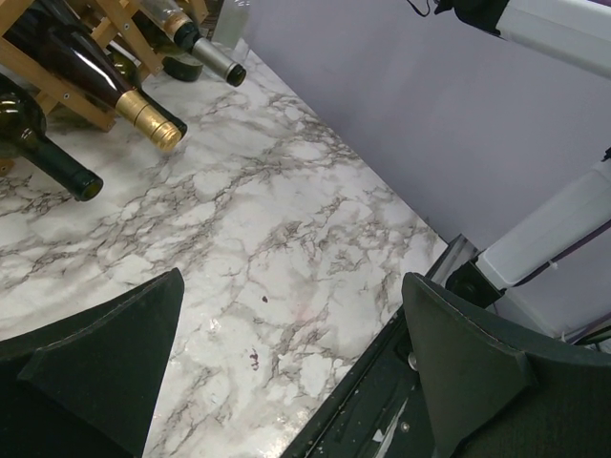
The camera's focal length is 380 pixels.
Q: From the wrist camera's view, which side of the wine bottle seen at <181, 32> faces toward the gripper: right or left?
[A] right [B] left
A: [A]
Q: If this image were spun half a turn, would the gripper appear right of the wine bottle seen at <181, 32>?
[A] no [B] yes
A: [A]
